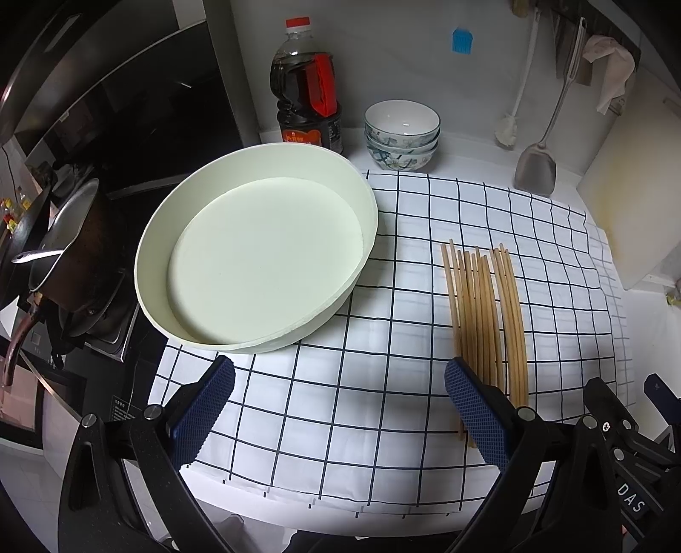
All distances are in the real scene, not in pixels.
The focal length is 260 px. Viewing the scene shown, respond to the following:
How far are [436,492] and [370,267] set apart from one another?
0.884 ft

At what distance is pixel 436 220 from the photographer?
0.349 metres

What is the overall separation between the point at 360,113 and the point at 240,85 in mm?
222

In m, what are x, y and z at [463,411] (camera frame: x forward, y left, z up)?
(0.088, -0.049, -0.051)

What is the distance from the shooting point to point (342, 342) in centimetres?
27.4

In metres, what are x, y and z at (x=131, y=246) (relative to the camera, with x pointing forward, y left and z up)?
(0.303, 0.321, 0.058)

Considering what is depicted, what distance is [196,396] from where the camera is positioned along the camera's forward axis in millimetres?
75

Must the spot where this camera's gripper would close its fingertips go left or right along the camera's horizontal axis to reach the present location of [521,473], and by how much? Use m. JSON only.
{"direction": "right", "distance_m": 0.046}

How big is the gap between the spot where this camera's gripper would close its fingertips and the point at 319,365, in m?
0.142

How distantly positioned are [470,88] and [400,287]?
0.373 m

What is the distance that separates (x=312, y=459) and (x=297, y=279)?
0.193m

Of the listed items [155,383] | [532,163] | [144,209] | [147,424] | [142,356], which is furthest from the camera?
[144,209]

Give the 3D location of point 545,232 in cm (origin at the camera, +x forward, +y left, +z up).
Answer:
(33.5, -34.5, 8.8)

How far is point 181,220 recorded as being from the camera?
325mm

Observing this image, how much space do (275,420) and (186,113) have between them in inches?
18.90

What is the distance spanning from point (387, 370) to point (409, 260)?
0.140 m

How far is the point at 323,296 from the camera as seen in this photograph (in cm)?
27.8

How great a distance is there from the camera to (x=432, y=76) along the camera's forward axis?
0.313 meters

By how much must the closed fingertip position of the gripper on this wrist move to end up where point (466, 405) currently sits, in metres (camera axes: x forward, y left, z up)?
(-0.044, -0.050, -0.013)

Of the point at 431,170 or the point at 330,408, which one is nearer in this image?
the point at 330,408

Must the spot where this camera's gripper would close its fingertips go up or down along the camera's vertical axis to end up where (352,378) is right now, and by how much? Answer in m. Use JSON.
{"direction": "down", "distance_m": 0.061}

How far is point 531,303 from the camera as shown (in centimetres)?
28.3

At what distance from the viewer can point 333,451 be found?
0.708 ft

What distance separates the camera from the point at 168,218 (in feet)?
0.991

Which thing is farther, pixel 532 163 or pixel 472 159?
pixel 472 159

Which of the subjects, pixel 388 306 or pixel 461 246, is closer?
pixel 388 306

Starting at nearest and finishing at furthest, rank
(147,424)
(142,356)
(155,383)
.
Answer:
(147,424) → (155,383) → (142,356)
